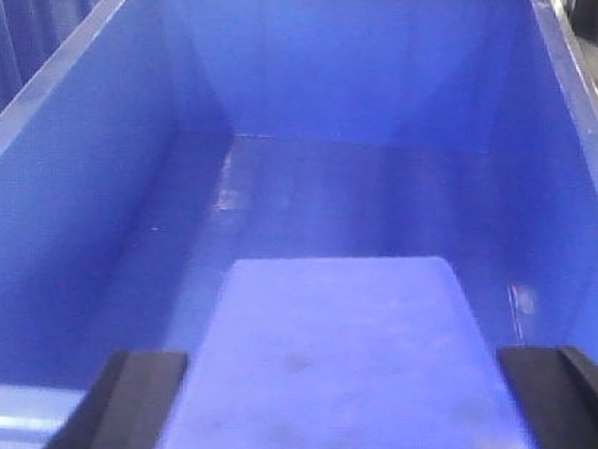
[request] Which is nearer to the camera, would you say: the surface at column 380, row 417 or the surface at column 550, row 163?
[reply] The surface at column 380, row 417
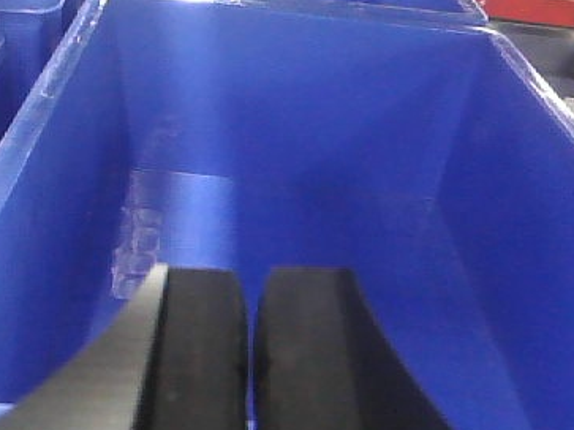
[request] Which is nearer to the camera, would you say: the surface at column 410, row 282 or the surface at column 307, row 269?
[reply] The surface at column 307, row 269
